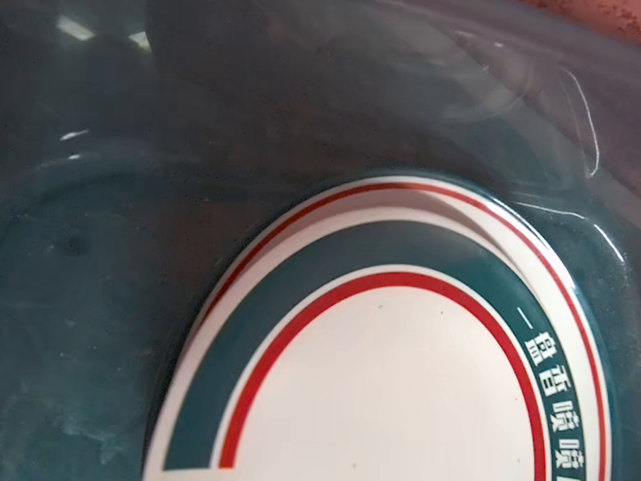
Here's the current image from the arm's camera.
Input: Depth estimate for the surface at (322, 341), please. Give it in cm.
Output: 16.6
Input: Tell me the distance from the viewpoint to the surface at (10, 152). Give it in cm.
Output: 17.3
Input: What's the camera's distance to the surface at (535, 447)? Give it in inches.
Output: 7.4
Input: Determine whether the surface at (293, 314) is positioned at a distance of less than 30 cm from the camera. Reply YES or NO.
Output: YES
